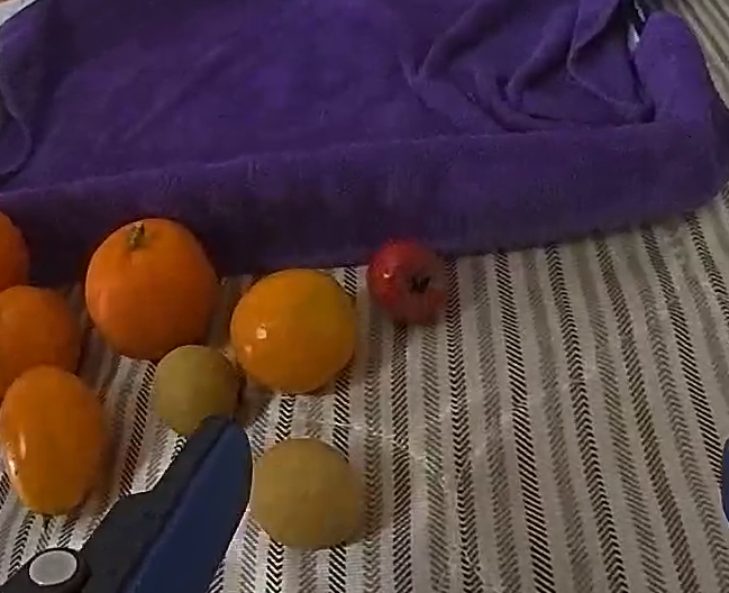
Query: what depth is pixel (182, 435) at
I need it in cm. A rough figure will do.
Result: Looks like 18 centimeters.
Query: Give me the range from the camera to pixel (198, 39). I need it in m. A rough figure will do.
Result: The camera is 0.34 meters from pixel (198, 39).
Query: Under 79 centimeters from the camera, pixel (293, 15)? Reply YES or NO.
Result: YES
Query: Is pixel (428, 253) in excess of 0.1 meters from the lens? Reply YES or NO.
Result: YES
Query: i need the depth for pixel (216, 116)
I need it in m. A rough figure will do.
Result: I'd estimate 0.29 meters.
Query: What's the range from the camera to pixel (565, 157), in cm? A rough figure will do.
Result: Close to 19 centimeters.
